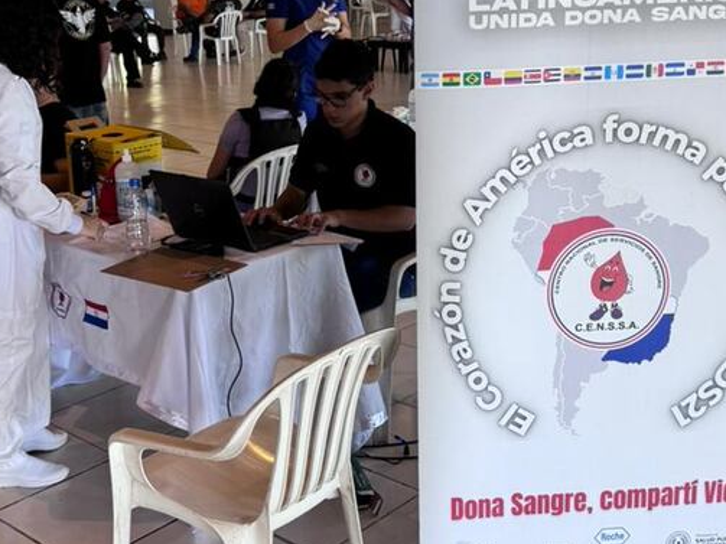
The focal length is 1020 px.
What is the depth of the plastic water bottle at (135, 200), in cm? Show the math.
Opposite edges: (122, 152), (143, 250)
Physical span ≈ 29.0 cm
Span in pixels = √((143 − 122)² + (250 − 152)²) = 100 px
Depth = focal length × physical span ÷ span in pixels = 1020 × 29.0 ÷ 100 = 295.8 cm
